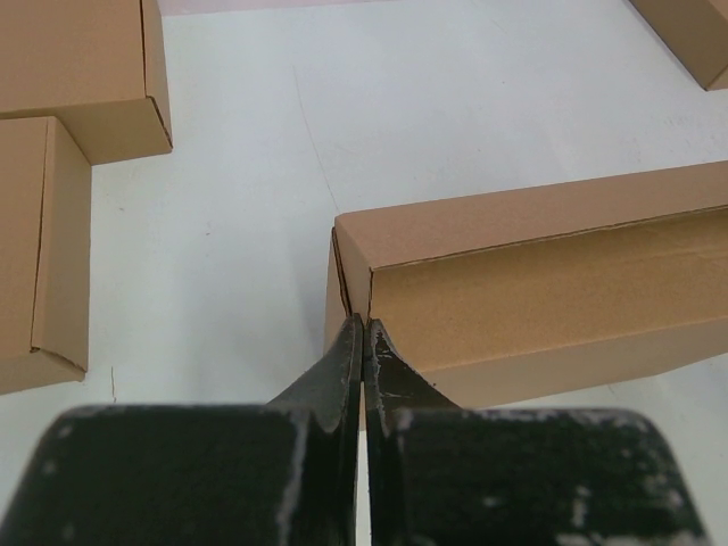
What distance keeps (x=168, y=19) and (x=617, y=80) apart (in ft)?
1.653

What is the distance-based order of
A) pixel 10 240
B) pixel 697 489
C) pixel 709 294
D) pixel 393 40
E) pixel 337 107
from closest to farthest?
pixel 709 294 < pixel 10 240 < pixel 697 489 < pixel 337 107 < pixel 393 40

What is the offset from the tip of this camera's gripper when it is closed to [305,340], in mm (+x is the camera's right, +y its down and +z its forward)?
(-46, 31, 190)

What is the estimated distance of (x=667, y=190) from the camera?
186mm

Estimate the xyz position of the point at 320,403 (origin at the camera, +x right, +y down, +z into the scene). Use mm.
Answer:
(-9, 23, 81)

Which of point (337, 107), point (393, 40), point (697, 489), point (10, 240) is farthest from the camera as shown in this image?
point (393, 40)

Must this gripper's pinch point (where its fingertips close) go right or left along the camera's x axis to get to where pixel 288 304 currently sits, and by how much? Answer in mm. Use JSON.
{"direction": "left", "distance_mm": 61}

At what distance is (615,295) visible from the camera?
0.623ft

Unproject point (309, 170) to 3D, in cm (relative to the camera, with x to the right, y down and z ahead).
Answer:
(-5.3, -9.8, 40.8)

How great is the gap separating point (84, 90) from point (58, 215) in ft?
0.351

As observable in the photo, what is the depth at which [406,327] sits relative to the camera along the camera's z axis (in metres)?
0.178

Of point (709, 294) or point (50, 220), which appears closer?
point (709, 294)

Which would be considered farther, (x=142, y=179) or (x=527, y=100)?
(x=527, y=100)

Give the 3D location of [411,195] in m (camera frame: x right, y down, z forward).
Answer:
(0.040, -0.075, 0.408)

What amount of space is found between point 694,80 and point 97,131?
64.1 centimetres

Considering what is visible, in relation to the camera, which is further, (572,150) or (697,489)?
(572,150)

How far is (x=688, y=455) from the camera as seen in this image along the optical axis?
33.4 cm

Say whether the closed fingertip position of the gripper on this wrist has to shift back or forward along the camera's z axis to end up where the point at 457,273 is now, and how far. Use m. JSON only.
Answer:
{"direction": "forward", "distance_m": 0.038}

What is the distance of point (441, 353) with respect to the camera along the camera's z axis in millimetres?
179

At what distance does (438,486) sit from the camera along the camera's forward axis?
0.031 meters

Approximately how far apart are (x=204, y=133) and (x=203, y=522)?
1.425 ft

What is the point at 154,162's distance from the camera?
39.2cm

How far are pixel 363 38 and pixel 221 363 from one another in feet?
1.255

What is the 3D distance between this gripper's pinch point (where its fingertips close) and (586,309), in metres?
0.103

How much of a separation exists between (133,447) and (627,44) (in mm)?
675

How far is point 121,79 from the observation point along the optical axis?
0.349 meters

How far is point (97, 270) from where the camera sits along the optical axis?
34.5 cm
